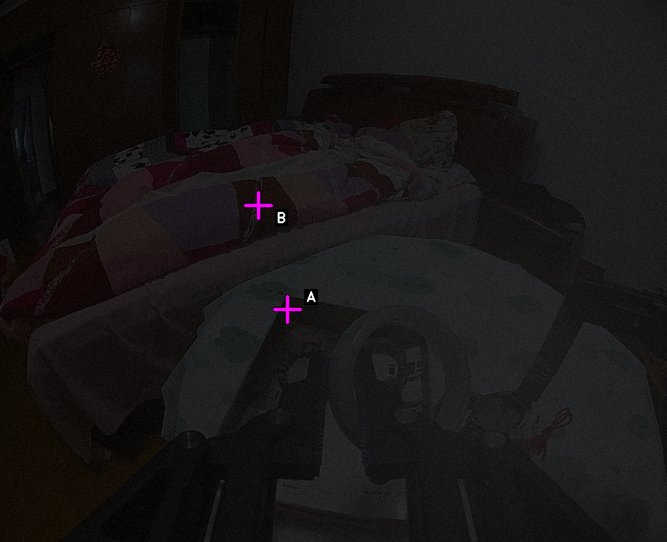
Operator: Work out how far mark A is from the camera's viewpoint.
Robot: Approximately 306 millimeters.
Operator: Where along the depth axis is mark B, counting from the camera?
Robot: Approximately 791 millimeters.
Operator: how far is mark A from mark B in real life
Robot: Approximately 558 millimeters.
